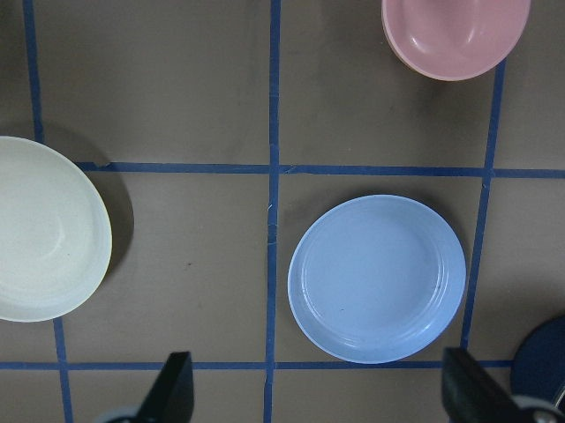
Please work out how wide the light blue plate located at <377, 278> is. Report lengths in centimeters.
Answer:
20.0 centimeters.
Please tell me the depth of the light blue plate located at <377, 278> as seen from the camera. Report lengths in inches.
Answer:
18.8 inches.
